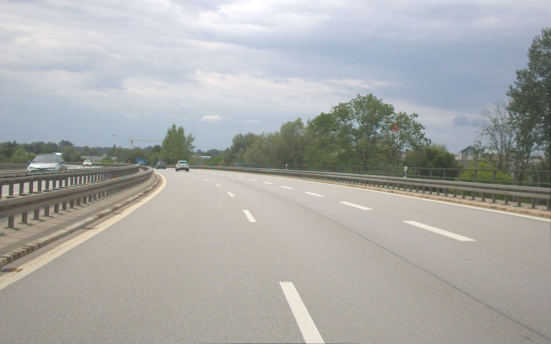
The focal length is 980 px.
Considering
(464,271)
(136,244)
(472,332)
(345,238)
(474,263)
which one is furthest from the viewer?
(345,238)

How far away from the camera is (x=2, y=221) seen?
17.0 metres

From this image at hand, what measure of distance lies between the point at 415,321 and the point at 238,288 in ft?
9.37

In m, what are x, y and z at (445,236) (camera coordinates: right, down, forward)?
(3.39, 1.34, 19.39)

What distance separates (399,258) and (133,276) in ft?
15.4

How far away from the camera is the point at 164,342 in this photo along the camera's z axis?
8.33 metres

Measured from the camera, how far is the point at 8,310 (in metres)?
9.78

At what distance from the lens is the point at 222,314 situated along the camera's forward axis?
31.9ft

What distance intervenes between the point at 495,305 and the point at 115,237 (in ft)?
32.7

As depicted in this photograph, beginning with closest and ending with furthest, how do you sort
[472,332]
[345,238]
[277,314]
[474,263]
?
[472,332] → [277,314] → [474,263] → [345,238]

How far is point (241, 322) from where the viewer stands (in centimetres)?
918

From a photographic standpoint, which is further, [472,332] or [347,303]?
[347,303]

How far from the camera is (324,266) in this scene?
1409 cm

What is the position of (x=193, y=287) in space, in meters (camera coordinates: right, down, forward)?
(-0.95, 1.41, 11.70)

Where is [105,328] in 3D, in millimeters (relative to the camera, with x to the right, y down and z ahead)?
(-1523, 1439, 8896)

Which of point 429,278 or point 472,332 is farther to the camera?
point 429,278

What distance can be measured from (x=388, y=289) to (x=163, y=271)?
325cm

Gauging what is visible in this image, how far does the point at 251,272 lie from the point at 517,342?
561 centimetres

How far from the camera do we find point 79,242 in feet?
58.3

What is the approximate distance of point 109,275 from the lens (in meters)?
12.8

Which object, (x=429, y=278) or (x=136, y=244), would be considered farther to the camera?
(x=136, y=244)

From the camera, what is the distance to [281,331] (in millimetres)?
8750

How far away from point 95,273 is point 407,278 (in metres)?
4.09
